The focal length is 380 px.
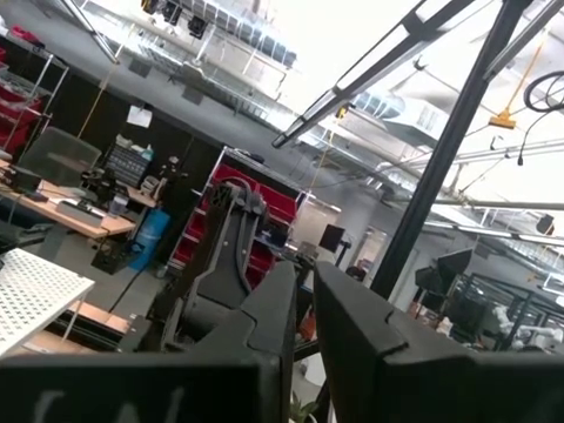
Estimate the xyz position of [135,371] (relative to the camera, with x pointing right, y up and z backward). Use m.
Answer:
(-0.014, -0.015, -0.034)

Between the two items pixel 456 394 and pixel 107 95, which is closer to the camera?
pixel 456 394

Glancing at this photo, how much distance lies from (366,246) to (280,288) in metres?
4.869

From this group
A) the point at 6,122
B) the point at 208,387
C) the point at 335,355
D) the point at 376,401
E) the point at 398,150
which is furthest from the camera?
the point at 398,150

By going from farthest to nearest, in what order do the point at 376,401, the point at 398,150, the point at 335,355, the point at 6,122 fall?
the point at 398,150
the point at 6,122
the point at 335,355
the point at 376,401

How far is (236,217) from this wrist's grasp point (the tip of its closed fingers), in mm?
408

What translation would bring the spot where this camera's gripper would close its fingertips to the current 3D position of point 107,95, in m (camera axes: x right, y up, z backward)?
(-1.923, 1.290, -4.002)

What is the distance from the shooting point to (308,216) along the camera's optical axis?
447.8 centimetres

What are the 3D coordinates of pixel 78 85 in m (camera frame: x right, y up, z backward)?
(-2.188, 1.355, -4.006)

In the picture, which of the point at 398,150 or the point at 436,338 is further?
the point at 398,150

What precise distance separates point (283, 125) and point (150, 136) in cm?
152.9

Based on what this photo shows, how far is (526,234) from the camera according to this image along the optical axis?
14.214 feet

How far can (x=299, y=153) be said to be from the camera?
15.777 feet

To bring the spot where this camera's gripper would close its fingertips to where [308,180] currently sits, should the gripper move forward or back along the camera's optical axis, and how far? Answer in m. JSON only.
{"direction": "forward", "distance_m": 4.721}

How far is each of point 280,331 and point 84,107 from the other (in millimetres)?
4622

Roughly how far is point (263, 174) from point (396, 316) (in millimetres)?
4287

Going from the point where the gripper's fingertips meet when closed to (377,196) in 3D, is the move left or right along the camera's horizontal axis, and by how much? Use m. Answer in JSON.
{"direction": "right", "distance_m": 1.227}

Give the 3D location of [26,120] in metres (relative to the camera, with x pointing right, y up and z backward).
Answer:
(-2.471, 0.881, -3.586)

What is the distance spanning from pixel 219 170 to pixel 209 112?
32.39 inches

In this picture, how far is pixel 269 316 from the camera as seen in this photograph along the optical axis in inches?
2.82

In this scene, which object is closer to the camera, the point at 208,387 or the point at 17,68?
the point at 208,387

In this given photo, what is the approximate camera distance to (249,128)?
4.695 metres

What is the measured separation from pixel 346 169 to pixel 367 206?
54.3 cm

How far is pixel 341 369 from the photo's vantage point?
0.079 m

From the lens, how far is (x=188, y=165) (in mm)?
4230

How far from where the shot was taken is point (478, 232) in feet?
14.948

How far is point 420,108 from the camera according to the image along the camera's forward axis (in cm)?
348.3
